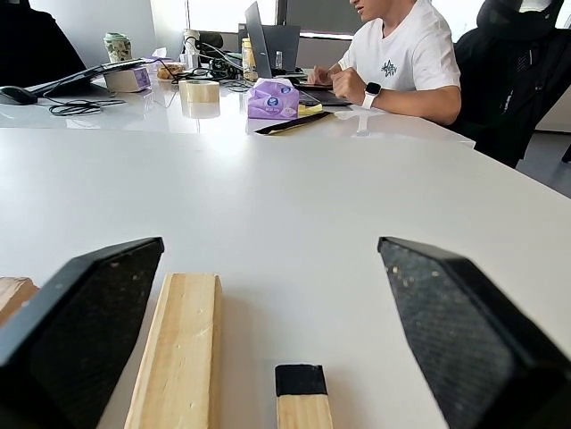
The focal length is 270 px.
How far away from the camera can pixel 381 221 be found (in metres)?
0.273

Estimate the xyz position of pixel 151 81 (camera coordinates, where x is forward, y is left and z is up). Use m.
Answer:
(0.950, 0.454, 0.515)

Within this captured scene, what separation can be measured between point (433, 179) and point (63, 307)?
0.410 m

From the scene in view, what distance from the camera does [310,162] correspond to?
1.309 ft

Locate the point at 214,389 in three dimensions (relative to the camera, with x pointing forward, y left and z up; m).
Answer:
(0.123, 0.030, -0.072)

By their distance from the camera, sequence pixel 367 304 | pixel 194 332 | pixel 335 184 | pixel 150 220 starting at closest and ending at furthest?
pixel 194 332, pixel 367 304, pixel 150 220, pixel 335 184

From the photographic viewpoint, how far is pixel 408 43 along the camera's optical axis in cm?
78.2

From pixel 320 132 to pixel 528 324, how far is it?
53.2 centimetres

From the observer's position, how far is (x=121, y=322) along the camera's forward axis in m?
0.074

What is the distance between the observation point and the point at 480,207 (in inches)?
12.04

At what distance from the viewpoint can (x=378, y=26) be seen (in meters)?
0.858

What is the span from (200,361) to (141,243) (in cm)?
6.7

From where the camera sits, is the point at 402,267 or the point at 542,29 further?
the point at 542,29

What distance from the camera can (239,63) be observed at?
3.805 feet

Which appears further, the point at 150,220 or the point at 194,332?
the point at 150,220

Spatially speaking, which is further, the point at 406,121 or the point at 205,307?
the point at 406,121

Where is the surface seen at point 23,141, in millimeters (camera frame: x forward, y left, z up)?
(414, 398, 135)

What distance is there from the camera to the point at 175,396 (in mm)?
112

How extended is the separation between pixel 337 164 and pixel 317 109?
33.6 centimetres

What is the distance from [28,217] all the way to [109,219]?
0.074 metres

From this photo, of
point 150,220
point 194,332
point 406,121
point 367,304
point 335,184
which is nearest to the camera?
point 194,332

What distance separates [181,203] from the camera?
28.5 cm

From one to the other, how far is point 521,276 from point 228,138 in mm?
427
